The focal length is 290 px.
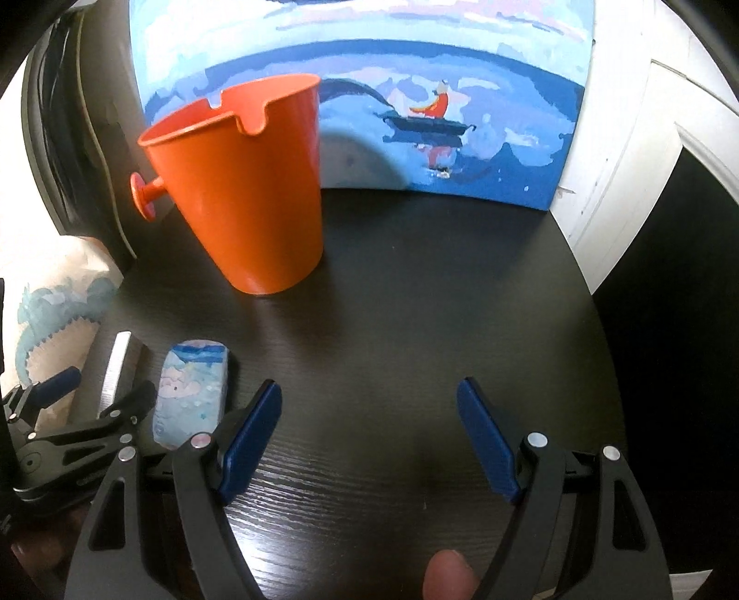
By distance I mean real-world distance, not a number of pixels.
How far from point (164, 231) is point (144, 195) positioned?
197mm

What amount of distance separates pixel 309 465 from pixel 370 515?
4.7 cm

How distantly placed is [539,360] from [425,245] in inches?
5.40

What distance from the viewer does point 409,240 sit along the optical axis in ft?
0.824

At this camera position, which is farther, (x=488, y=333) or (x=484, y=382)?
(x=488, y=333)

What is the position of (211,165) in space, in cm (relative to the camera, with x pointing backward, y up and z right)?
(-11.2, 7.3, -7.8)

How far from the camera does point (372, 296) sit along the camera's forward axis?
8.54 inches

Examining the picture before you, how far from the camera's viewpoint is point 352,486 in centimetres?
14.3

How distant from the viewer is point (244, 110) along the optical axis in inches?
6.71

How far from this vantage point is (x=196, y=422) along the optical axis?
150 millimetres

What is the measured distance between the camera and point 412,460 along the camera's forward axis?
151mm

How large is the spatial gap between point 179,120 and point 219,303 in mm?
155

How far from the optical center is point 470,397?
0.102 meters

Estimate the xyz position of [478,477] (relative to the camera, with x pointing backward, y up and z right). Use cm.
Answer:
(-14.3, -10.0, 6.6)

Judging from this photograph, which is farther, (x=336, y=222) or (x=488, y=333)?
(x=336, y=222)

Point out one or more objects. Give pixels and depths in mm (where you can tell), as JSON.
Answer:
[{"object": "silver box", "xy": [116, 369]}, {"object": "bucket", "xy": [249, 199], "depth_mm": 139}, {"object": "tissue pack", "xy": [191, 392], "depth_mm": 161}, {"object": "blue sea painting", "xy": [415, 93], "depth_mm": 204}]

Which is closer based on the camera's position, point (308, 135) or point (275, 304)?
point (308, 135)

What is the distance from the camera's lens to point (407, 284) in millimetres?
223
